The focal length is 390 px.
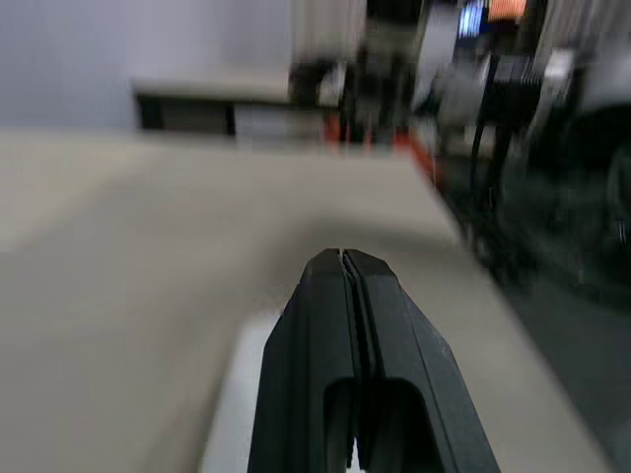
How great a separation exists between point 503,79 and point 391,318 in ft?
1.06

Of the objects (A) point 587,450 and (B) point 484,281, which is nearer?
(A) point 587,450

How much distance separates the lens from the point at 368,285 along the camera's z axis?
73 mm

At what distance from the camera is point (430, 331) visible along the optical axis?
6.8cm

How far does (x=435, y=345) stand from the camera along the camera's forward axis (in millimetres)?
66

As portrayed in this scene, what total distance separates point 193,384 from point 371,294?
17.1 centimetres

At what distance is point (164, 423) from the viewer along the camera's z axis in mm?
187

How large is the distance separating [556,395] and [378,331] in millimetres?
212

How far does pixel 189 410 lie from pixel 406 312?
6.48 inches

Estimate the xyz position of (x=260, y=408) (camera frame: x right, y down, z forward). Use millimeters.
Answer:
(-9, 28, 63)

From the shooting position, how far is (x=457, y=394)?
0.06m

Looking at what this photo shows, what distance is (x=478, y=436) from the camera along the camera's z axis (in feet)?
0.19

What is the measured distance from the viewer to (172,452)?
6.83 inches

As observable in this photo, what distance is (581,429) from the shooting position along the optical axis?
0.20m

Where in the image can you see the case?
(228, 414)

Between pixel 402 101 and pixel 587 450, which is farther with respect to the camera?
pixel 402 101

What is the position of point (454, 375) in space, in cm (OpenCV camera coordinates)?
(2.3, 2.3, 6.3)

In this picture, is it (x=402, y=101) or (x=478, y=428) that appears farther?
(x=402, y=101)
